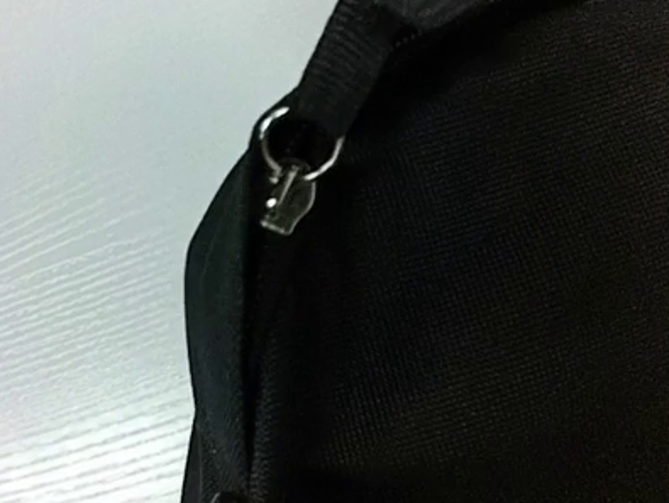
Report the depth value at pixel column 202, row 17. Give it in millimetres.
222mm.
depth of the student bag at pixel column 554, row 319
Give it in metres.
That's 0.162m.
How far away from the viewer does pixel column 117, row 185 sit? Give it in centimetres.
20.9cm or so.
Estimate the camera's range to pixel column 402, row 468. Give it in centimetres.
Somewhere near 15.8cm.
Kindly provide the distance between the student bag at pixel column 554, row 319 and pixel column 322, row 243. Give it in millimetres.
Somewhere around 72mm.
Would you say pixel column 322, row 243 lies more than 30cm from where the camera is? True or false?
false
